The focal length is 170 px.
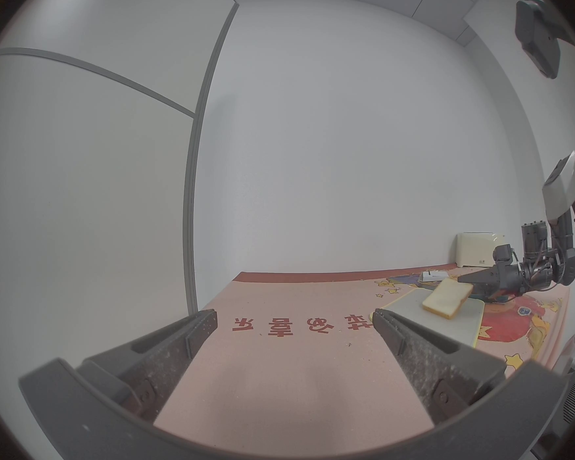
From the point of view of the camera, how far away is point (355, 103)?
0.651 metres

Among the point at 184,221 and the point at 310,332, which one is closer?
the point at 310,332

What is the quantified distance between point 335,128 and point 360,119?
140 millimetres

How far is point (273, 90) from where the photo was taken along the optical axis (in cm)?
65.2

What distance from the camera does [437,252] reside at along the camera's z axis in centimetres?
65.4

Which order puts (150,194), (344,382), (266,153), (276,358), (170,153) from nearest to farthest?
(344,382)
(276,358)
(150,194)
(170,153)
(266,153)

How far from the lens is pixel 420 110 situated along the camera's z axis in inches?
25.46

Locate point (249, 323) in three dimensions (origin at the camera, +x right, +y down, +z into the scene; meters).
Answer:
(-0.072, 0.172, 0.290)

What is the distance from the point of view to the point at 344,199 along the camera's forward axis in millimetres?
654

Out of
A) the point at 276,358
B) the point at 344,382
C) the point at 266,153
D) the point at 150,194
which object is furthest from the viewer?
the point at 266,153

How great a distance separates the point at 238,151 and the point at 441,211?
981 millimetres

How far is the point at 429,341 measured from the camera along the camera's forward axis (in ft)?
0.174

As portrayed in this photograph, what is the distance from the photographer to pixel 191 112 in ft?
0.942

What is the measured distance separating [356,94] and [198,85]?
0.720 metres

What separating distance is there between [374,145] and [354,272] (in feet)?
1.803

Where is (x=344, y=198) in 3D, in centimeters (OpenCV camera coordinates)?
(22.5, -12.7, 65.4)

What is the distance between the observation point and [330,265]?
2.145 feet

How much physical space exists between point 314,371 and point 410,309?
0.851 feet

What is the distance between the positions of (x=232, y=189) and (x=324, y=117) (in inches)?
19.58

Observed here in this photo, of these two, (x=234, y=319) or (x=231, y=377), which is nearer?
(x=231, y=377)

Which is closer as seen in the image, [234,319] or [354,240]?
[234,319]

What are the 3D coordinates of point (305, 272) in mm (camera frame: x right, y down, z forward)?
(69, 164, 654)

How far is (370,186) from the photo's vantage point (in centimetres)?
65.4
